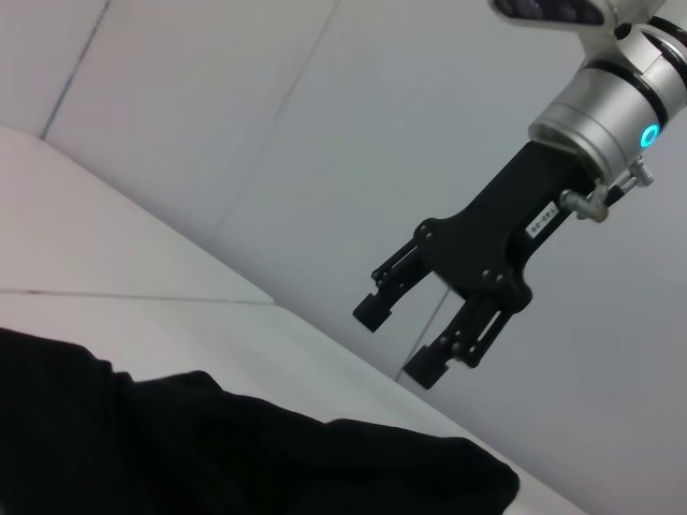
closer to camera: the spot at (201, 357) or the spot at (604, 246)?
The spot at (201, 357)
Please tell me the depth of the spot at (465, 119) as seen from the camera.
96.8 cm
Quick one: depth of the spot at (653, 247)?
87.8 cm
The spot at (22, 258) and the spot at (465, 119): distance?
63.2 cm
